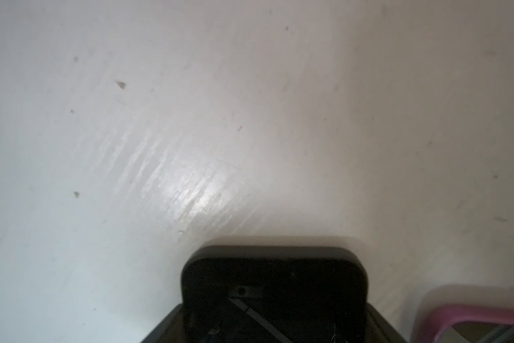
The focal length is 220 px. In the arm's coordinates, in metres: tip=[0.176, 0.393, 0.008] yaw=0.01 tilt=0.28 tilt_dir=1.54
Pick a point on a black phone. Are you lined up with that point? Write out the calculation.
Black phone: pixel (304, 338)
Where the gripper would land: (271, 318)
Gap right in the picture ≈ 0.013 m
Gap up in the picture ≈ -0.001 m
Picture right, in the arm's axes = (cos(yaw), sin(yaw)) = (cos(0.01), sin(0.01)) = (1.000, 0.010)
Picture up, in the arm's axes = (-sin(yaw), cos(yaw)) = (-0.010, 1.000)
Move = gap right × picture right + gap up × picture up = 0.013 × (1.000, 0.010) + (-0.001) × (-0.010, 1.000) = (0.013, -0.001) m
Goal = tip + move = (0.176, 0.393) + (0.013, -0.001) = (0.189, 0.392) m
Length of the move = √(0.013² + (-0.001)²) = 0.013 m
Lined up (within 0.02 m)? 0.013 < 0.02, so yes
